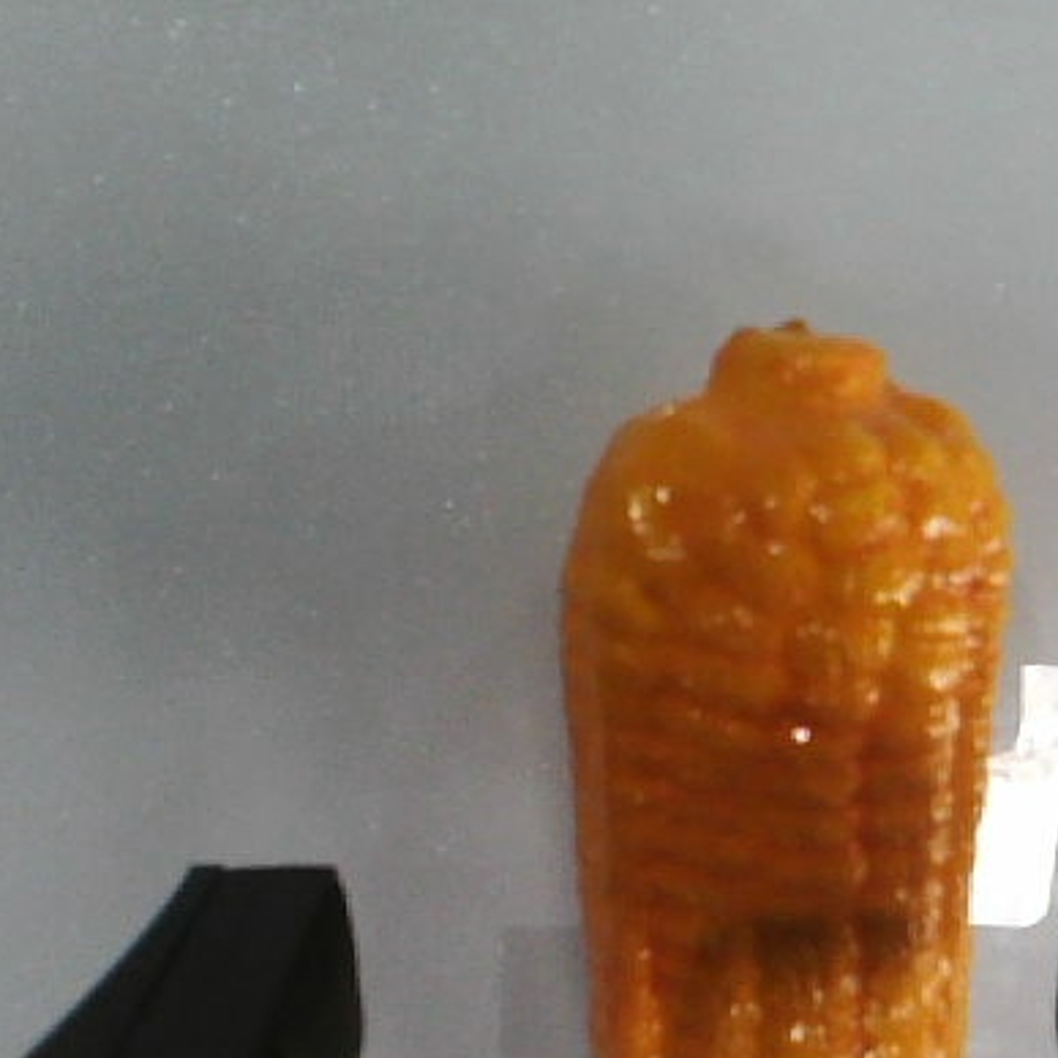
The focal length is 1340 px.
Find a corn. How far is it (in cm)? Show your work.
Location: (786, 565)
Edge pixels: (576, 805), (977, 805)
Size in the image = 977 - 576 = 401 px
Real size ~ 3.9 cm
Distance = focal length * real size / size in the image = 1340 * 3.9 / 401 = 13.0 cm
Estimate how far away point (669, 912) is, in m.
0.128
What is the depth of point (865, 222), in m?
0.160
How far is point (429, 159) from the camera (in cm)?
15.9
